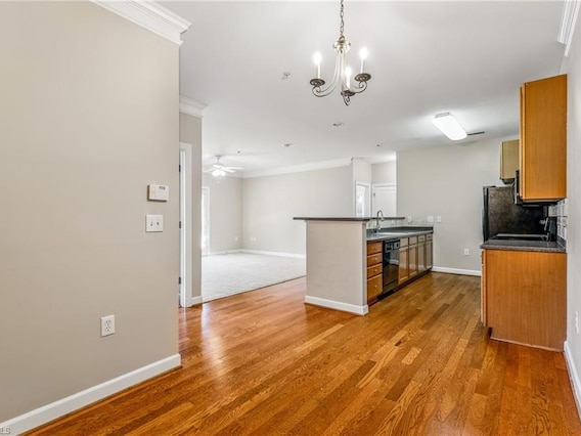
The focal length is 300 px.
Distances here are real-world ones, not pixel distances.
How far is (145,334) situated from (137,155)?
1194 millimetres

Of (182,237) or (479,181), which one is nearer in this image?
(182,237)

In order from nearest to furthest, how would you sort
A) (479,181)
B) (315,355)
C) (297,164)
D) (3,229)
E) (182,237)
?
(3,229)
(315,355)
(182,237)
(479,181)
(297,164)

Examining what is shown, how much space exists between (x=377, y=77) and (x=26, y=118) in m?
2.78

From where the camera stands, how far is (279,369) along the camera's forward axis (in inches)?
85.2

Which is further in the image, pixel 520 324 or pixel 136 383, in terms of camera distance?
pixel 520 324

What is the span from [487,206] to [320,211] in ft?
13.2

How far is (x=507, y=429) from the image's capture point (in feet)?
5.04

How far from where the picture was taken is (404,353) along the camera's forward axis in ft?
7.89

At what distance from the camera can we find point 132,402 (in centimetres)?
179

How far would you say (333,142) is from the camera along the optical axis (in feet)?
18.8

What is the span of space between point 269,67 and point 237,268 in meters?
4.50

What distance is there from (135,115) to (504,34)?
9.06 ft

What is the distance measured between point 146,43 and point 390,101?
270 cm

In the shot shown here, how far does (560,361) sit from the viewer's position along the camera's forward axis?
2231 mm

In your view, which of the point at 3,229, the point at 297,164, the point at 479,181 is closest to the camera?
the point at 3,229

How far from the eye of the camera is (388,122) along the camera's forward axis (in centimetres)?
443

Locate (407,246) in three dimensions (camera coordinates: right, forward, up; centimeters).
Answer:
(182, 468, -44)

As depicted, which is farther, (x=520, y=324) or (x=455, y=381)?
(x=520, y=324)

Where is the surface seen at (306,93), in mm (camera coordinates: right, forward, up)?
(181, 3432, 1405)

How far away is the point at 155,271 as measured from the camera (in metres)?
2.11

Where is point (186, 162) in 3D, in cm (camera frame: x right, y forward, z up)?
(-127, 374, 68)

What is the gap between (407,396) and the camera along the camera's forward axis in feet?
6.00
